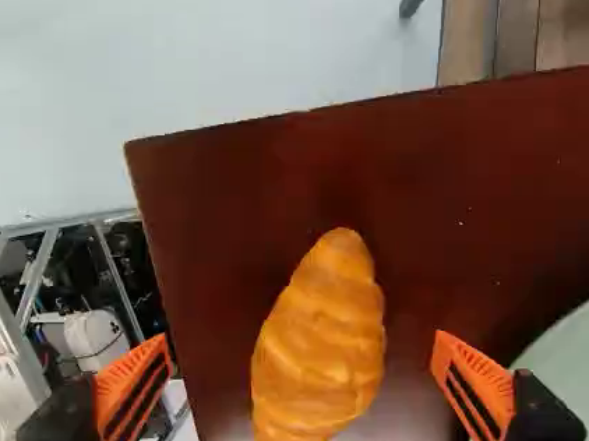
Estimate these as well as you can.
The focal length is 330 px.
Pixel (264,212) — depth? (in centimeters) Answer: about 18.3 centimeters
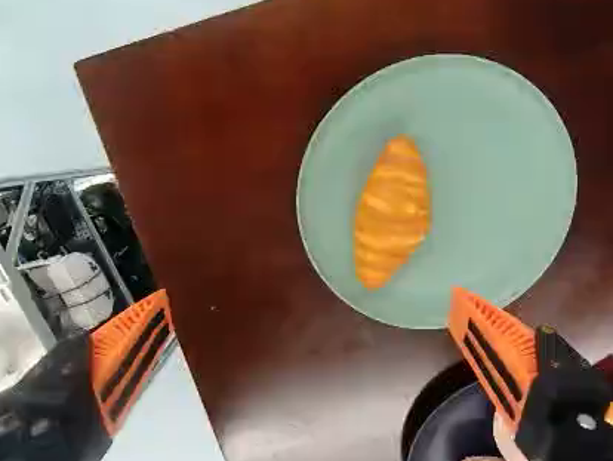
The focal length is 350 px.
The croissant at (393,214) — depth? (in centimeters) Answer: about 30.7 centimeters
